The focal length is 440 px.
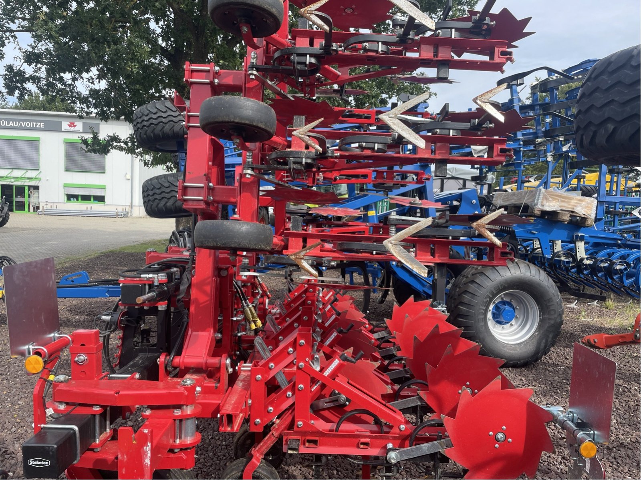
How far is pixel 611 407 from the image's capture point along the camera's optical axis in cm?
207

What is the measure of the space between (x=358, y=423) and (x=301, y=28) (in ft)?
9.06

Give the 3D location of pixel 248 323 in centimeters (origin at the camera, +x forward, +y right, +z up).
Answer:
(413, -67, -78)

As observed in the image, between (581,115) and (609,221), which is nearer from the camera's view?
(581,115)

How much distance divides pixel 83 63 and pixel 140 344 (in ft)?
22.2

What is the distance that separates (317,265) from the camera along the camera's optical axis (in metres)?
3.57

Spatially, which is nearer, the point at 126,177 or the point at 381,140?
the point at 381,140

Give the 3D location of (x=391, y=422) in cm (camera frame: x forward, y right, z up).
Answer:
(256, 41, -106)

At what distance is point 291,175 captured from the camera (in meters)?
2.89

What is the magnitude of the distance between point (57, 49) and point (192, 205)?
741cm

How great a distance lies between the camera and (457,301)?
498 centimetres

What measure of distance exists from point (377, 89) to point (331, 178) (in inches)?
253

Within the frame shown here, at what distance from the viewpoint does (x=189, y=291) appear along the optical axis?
3801 mm

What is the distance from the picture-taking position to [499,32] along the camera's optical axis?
2.69 metres

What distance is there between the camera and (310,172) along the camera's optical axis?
11.0 ft

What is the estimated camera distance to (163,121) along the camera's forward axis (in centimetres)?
471

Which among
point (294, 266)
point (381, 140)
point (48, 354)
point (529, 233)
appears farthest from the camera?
point (529, 233)

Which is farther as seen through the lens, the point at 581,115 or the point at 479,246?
the point at 479,246

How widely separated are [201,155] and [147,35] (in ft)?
22.3

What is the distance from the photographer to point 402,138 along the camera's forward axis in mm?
3061

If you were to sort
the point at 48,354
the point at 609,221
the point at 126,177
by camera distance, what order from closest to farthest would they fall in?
the point at 48,354, the point at 609,221, the point at 126,177

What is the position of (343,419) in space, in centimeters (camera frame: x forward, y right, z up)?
(257, 13, -105)

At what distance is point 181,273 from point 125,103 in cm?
701
